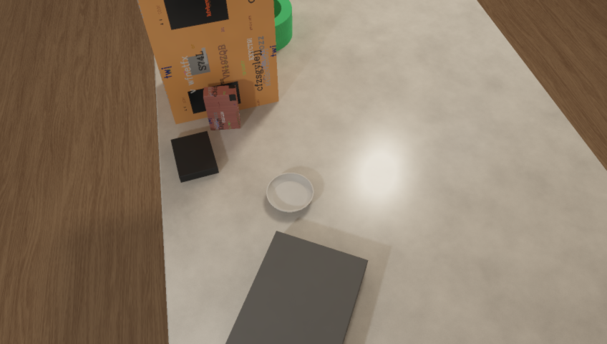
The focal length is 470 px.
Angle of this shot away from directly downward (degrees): 37 degrees
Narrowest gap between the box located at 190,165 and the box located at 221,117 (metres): 0.011 m
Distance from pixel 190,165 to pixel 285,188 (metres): 0.125 m
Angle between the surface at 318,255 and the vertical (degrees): 90 degrees
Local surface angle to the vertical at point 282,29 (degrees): 0 degrees
